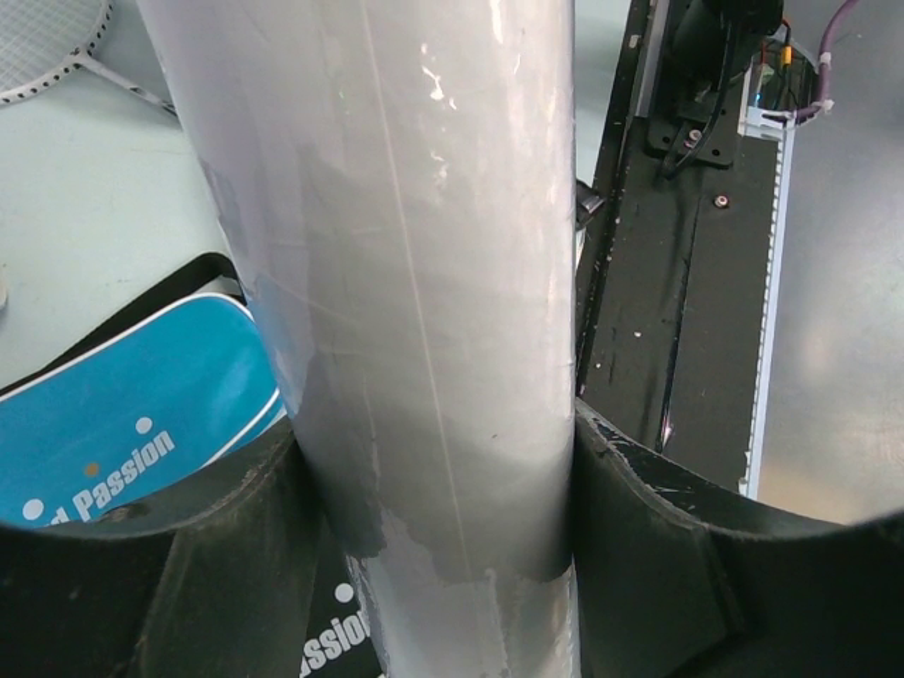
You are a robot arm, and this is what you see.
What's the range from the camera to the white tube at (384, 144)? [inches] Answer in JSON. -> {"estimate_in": 2.8}
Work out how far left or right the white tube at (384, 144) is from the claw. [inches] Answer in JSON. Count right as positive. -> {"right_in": -0.3}
